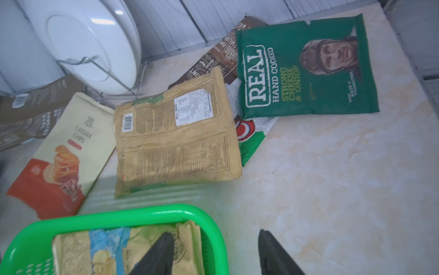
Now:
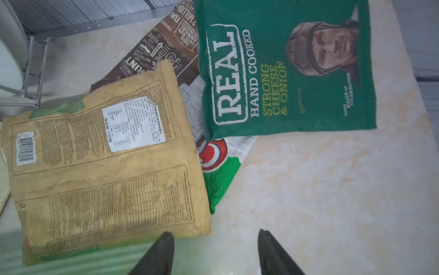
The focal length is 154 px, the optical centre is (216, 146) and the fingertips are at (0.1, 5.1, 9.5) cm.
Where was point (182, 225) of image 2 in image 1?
[221, 172]
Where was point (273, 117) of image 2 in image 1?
[290, 102]
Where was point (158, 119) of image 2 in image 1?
[209, 102]
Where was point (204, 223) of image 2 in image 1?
[236, 171]
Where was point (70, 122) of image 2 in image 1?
[153, 108]
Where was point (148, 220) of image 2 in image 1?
[197, 169]
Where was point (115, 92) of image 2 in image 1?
[183, 87]
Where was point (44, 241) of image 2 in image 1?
[132, 177]
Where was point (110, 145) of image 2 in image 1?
[176, 121]
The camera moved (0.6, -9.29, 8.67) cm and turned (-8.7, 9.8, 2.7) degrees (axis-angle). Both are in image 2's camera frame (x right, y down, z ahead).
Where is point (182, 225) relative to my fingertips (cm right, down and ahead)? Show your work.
In image 1: (221, 172)
Lens distortion: small
Corrected for the turn = (221, 172) rotated by (8.7, -9.8, -2.7) degrees = (195, 149)
Parallax in y = 149 - 225 = -76 px
Pixels from centre = 149 - 146 = 3 px
Depth = (focal length · move down - pixels from centre · move ahead) / parallax = (154 · (-9.29) - 3 · 8.67) / (-76) = (-1430.66 - 26.01) / (-76) = -1456.67 / (-76) = 19.2 cm
Right of the camera ≈ -4.3 cm
Down from the camera ≈ 9.1 cm
Offset = (right, down, depth) - fingertips = (-4.3, 9.1, 19.2) - (0.1, 5.1, 9.5) = (-4.4, 4.0, 9.7) cm
Between the fingers? no
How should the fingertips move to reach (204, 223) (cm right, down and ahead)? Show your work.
In image 1: (236, 171)
Lens distortion: small
Corrected for the turn = (236, 171) rotated by (8.7, -9.8, -2.7) degrees = (210, 147)
Parallax in y = 147 - 223 = -76 px
Pixels from centre = 147 - 146 = 1 px
Depth = (focal length · move down - pixels from centre · move ahead) / parallax = (154 · (-9.29) - 1 · 8.67) / (-76) = (-1430.66 - 8.67) / (-76) = -1439.33 / (-76) = 18.9 cm
Right of the camera ≈ -1.5 cm
Down from the camera ≈ 8.8 cm
Offset = (right, down, depth) - fingertips = (-1.5, 8.8, 18.9) - (0.1, 5.1, 9.5) = (-1.6, 3.7, 9.4) cm
Between the fingers? no
